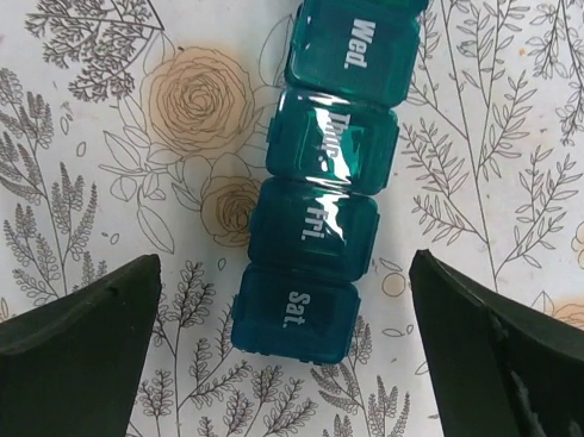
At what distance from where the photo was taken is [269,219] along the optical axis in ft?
0.479

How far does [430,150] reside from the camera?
0.563 feet

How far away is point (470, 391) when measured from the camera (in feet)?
0.343

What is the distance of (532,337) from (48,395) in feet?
0.282

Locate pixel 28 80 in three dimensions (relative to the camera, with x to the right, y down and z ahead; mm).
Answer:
(-94, -49, 163)

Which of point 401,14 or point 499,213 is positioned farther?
point 499,213

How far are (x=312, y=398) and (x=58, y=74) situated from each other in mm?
152

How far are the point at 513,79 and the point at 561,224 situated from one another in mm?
58

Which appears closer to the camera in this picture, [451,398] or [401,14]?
[451,398]

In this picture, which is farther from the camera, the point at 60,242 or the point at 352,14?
the point at 60,242

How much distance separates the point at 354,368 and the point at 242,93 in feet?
0.366

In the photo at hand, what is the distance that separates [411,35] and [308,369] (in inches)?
4.89

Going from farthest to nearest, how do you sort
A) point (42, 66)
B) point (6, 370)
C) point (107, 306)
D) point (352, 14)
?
point (42, 66), point (352, 14), point (107, 306), point (6, 370)

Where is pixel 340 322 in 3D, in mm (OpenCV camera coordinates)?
(15, 33, 151)

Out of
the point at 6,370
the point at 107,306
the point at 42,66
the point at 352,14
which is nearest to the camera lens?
the point at 6,370

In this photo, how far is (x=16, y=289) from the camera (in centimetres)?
17.3

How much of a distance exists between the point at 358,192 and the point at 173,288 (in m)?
0.078

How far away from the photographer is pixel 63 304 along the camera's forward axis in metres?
0.101

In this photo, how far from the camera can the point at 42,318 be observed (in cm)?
9.3

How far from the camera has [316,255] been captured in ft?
0.488

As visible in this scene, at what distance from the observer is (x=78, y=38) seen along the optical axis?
0.162 meters

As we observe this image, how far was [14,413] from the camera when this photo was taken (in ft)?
0.238

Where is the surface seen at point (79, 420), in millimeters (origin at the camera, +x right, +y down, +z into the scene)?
(-43, 41, 94)
